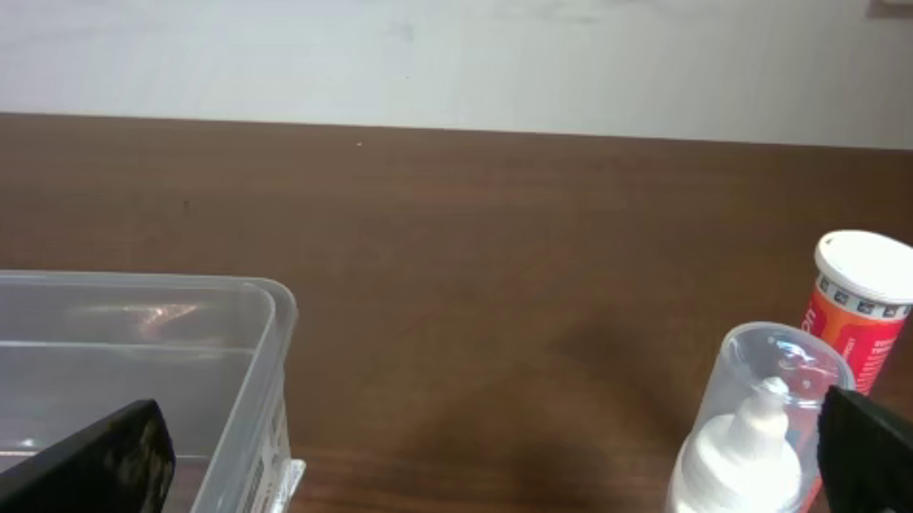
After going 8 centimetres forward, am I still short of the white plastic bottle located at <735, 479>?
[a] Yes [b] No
b
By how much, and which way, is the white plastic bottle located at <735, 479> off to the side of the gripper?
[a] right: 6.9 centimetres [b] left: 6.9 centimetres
a
